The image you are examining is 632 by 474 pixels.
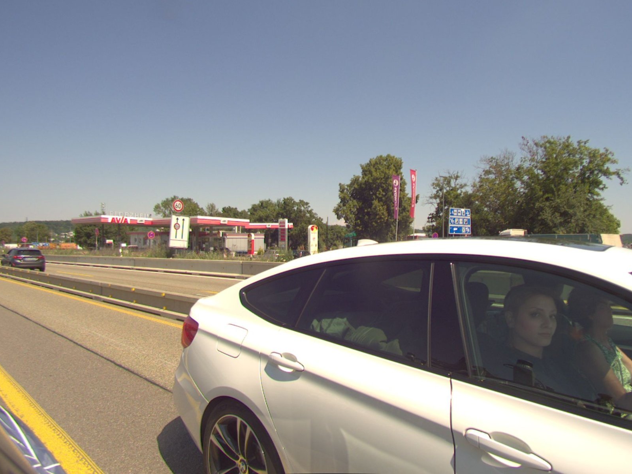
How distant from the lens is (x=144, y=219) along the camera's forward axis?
5399cm

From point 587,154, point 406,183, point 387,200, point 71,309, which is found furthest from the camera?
point 587,154

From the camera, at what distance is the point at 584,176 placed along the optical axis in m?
44.4

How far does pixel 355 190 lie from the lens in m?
41.1

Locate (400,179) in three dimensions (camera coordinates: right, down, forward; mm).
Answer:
(8505, -5514, 38986)

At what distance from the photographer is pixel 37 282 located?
15.6 m

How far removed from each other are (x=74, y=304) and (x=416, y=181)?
29.3m

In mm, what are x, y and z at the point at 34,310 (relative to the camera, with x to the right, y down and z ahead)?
(-6408, 1634, 9309)

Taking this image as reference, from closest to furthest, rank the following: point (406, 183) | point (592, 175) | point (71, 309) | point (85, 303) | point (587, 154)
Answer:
point (71, 309), point (85, 303), point (406, 183), point (587, 154), point (592, 175)

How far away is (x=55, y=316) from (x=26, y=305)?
8.24 ft

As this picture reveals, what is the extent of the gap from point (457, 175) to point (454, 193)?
9.44 ft

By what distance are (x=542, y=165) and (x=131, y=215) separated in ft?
163

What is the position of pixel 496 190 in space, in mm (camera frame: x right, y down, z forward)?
(20490, -5127, 43813)

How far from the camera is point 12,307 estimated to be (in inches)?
379

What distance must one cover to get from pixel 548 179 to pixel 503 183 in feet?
17.5

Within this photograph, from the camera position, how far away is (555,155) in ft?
135

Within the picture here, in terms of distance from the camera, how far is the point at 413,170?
34064mm

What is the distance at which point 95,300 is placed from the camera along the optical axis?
10.9 meters

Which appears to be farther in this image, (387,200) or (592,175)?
(592,175)

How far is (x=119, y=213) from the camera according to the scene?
51775 millimetres

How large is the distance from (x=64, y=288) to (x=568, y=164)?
4542cm

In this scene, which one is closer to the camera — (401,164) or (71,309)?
(71,309)

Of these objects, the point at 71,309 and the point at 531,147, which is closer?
the point at 71,309
